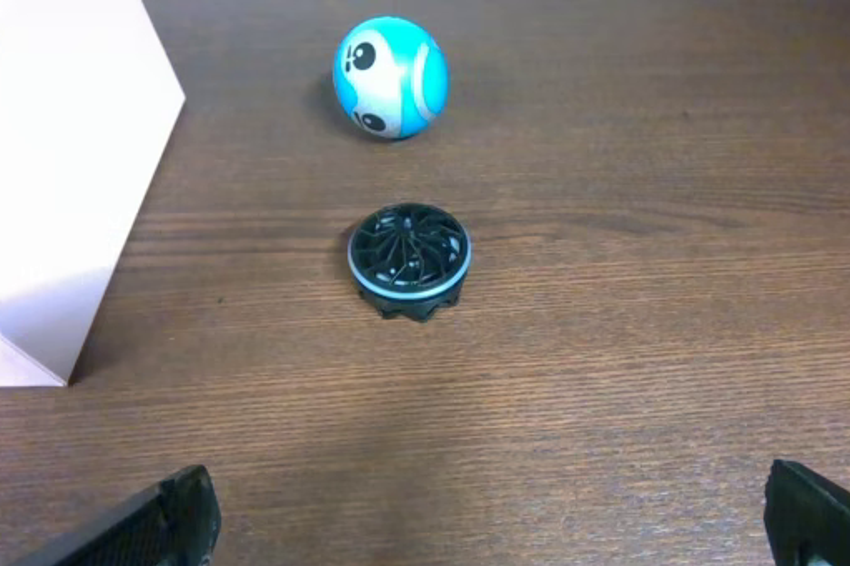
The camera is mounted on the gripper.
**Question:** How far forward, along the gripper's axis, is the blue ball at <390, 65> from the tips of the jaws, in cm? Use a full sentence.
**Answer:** The approach depth from the fingertips to the blue ball at <390, 65> is about 21.4 centimetres.

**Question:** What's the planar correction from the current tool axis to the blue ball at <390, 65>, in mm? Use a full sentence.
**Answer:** It's 43 millimetres to the left and 65 millimetres up in the gripper's frame.

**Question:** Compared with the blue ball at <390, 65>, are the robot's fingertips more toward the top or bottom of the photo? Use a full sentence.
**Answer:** The robot's fingertips are nearer the bottom of the photo than the blue ball at <390, 65>.

